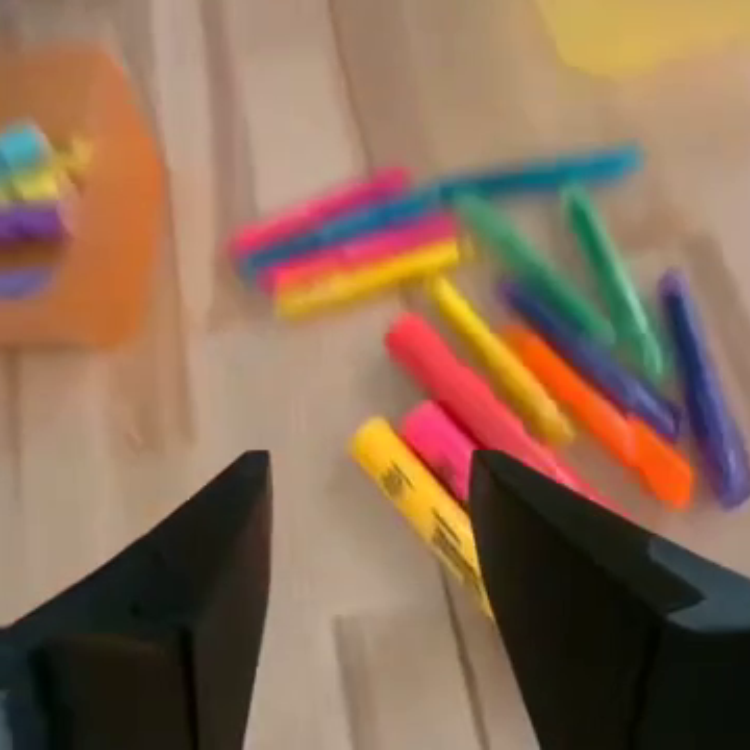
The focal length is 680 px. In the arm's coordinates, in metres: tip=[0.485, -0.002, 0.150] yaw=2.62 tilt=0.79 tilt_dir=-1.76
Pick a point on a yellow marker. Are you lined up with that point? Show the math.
Yellow marker: at (417, 501)
Where the gripper would land if lowered straight down: (477, 569)
Error right in the image: about -0.018 m
Error up in the image: about 0.023 m
Image right, in the arm's axes = (cos(yaw), sin(yaw)) = (cos(2.62), sin(2.62)) = (-0.867, 0.498)
Image up, in the arm's axes = (-sin(yaw), cos(yaw)) = (-0.498, -0.867)
Move = error right * image right + error up * image up = -0.018 * (-0.867, 0.498) + 0.023 * (-0.498, -0.867) = (0.004, -0.029) m
New position = tip + move = (0.485, -0.002) + (0.004, -0.029) = (0.489, -0.031) m
Length of the move = sqrt(0.004^2 + (-0.029)^2) = 0.029 m
Lined up (within 0.02 m)? 0.029 >= 0.02, so no
